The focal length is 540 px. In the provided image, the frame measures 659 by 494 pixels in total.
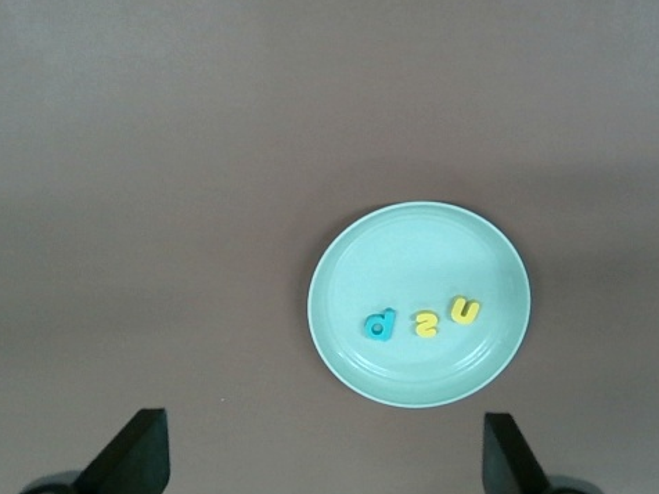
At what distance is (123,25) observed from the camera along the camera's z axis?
0.44m

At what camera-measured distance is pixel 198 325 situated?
516 mm

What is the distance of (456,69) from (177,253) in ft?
0.96

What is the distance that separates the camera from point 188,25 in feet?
1.44

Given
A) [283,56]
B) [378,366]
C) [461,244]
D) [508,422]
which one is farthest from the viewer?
[378,366]

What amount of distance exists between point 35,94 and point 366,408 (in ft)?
1.35

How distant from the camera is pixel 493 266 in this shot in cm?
47.6

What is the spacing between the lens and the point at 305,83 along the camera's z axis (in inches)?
17.57

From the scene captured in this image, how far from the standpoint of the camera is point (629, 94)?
1.423 feet

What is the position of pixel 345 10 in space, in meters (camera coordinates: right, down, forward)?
(0.013, -0.193, 0.428)

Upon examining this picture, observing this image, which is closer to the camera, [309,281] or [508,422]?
[508,422]

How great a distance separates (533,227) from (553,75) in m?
0.13

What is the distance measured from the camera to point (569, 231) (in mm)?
471

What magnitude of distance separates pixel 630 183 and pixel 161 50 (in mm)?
420

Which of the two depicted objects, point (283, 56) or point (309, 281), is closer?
point (283, 56)

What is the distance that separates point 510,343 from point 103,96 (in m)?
0.42

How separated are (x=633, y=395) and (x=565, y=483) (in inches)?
4.70

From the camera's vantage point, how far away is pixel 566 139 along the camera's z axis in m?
0.45

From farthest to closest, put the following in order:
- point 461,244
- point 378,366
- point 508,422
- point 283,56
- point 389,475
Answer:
1. point 389,475
2. point 378,366
3. point 461,244
4. point 283,56
5. point 508,422

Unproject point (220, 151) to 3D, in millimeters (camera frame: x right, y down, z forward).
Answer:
(-93, -83, 467)

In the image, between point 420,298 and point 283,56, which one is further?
point 420,298

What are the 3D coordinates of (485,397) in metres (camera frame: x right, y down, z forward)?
(0.154, 0.149, 0.524)

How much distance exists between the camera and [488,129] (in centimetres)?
44.9
